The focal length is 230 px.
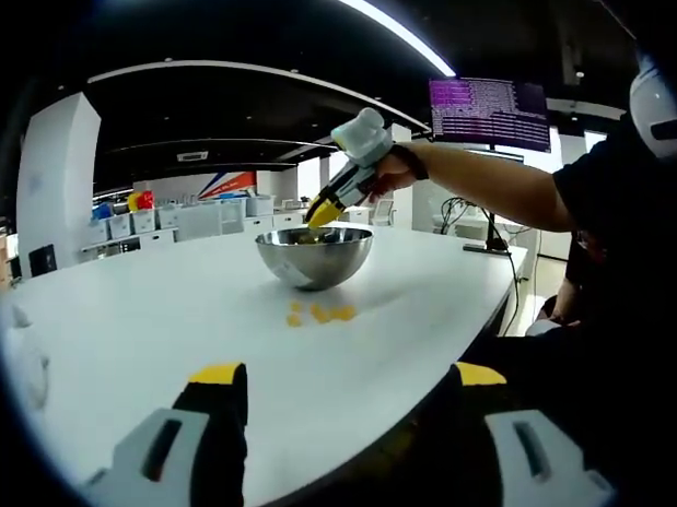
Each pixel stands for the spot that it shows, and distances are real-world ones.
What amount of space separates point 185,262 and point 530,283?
11.253 ft

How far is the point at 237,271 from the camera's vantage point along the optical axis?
497 mm

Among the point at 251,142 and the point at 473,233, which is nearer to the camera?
the point at 473,233

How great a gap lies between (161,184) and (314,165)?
16.701ft

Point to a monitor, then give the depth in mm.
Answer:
(489, 110), 751 mm

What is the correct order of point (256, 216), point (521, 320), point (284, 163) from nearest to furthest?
point (521, 320)
point (256, 216)
point (284, 163)

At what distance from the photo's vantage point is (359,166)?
349 mm

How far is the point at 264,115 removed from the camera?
12.270 feet

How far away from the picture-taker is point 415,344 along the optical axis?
0.737ft

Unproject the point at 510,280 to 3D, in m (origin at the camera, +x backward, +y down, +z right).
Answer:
(-0.384, 0.055, 0.358)

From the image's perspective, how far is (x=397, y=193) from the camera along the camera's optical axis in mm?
4561

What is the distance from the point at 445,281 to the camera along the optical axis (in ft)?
1.326

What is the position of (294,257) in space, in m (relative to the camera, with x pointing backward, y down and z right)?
(-0.310, 0.005, -0.059)

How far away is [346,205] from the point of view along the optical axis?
35.2 centimetres

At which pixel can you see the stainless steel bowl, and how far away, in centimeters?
[314,255], 30.9 centimeters

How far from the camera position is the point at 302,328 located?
26.7 centimetres

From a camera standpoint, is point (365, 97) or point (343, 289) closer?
point (343, 289)

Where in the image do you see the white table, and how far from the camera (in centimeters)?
(155, 318), 26.0 centimeters

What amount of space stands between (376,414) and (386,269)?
0.374 meters

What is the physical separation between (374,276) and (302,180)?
608.4cm
